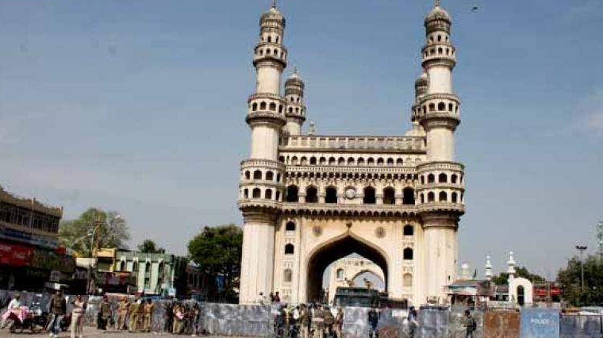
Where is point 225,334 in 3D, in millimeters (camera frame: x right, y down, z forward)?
(-3384, 7389, 30679)

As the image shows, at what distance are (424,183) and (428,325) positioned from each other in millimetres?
24355

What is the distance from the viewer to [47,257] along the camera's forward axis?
52.9m

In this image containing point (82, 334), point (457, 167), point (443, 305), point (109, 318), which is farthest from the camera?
point (457, 167)

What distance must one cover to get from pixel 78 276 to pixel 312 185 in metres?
22.6

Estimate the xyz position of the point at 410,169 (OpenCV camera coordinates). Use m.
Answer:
(8.72, 0.03, 55.06)

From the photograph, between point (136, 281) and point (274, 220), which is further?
point (136, 281)

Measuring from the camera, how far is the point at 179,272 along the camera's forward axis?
77.3 meters

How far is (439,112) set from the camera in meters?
54.1

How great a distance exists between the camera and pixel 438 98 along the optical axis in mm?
54808

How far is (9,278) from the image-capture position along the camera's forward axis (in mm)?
48061

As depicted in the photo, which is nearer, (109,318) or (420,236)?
(109,318)

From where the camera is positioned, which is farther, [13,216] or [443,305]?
[13,216]

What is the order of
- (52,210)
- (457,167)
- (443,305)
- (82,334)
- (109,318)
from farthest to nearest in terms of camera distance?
(52,210)
(457,167)
(443,305)
(109,318)
(82,334)

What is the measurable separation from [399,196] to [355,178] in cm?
382

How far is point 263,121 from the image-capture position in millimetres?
55520

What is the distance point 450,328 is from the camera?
96.8 feet

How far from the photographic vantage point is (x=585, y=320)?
2711 cm

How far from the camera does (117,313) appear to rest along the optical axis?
31.6 m

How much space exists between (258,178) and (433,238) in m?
14.2

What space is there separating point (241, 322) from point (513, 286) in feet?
93.4

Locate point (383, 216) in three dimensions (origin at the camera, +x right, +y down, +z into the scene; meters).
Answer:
(6.48, 3.73, 54.32)

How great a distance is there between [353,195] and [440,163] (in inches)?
292
